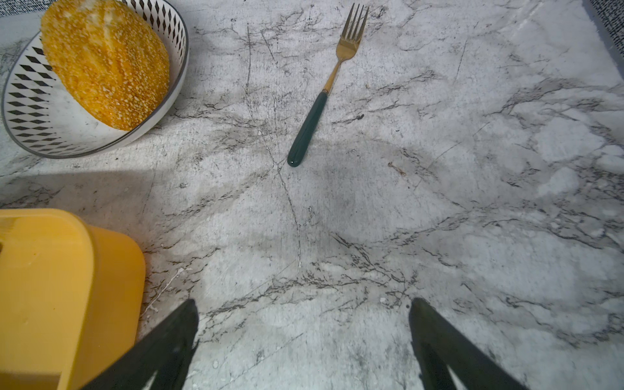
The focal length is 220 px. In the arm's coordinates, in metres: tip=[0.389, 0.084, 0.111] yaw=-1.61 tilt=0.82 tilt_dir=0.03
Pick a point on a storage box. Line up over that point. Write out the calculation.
Storage box: at (50, 287)
Going straight down, the gripper lands at: (315, 295)
Gap right in the picture ≈ -0.248 m
Gap up in the picture ≈ 0.004 m
Picture right, in the arm's axes = (cos(yaw), sin(yaw)) = (cos(-1.61), sin(-1.61)) = (-0.039, -0.999)
Picture up, in the arm's axes = (-sin(yaw), cos(yaw)) = (0.999, -0.039)
Move = gap right × picture right + gap up × picture up = -0.248 × (-0.039, -0.999) + 0.004 × (0.999, -0.039) = (0.014, 0.248) m
Target = tip + move = (0.389, 0.084) + (0.014, 0.248) = (0.403, 0.332) m
Distance to move = √(0.014² + 0.248²) = 0.248 m
Lined up before moving (within 0.02 m)? 0.248 ≥ 0.02, so no
